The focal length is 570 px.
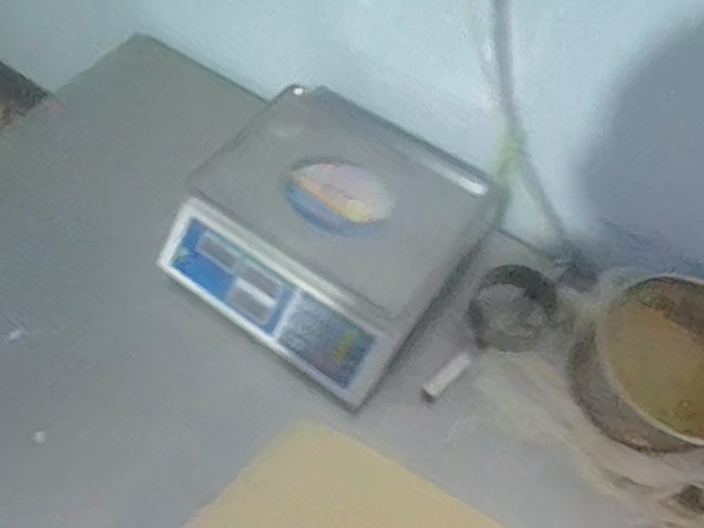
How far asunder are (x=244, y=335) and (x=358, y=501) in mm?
247

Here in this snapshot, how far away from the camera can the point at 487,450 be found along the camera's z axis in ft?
2.30

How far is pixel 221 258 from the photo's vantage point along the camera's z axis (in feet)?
2.37

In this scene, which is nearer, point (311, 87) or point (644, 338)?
point (644, 338)

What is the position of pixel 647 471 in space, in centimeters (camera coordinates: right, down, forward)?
(34.3, 24.1, 64.8)

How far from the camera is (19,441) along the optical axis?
0.65 m

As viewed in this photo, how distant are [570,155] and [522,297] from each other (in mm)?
186

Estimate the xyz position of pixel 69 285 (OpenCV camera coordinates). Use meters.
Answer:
(-0.339, 0.027, 0.678)

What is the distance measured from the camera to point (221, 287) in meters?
0.72

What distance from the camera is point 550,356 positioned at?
713 mm

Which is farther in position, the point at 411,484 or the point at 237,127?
the point at 237,127

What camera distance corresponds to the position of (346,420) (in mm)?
694

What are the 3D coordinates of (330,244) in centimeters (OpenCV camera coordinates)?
(-2.8, -2.5, 73.0)

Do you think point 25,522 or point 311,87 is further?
point 311,87

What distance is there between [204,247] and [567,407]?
1.654 feet

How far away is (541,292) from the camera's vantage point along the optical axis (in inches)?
28.73

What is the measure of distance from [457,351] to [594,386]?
0.557ft

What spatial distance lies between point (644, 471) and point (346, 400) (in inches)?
14.01

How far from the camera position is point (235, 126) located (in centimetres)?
75.4

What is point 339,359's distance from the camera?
0.67m

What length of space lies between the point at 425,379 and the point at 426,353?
36 millimetres
